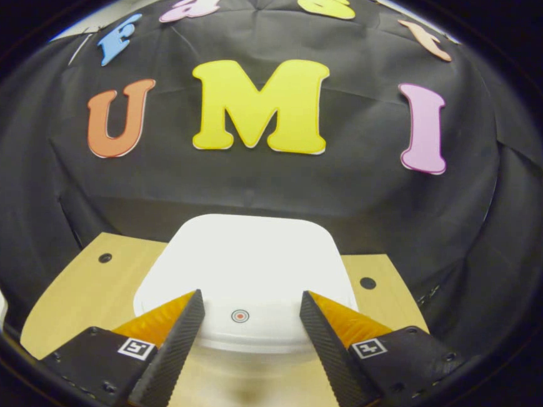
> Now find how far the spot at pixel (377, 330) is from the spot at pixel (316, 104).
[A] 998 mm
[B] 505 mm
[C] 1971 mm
B
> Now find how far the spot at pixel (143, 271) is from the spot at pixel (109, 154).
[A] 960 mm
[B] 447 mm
B
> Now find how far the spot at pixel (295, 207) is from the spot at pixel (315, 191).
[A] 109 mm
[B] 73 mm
B
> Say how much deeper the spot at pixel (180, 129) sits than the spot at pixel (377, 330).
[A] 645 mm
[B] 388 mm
B
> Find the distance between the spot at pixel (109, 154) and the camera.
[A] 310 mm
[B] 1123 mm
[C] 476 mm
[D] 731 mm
C
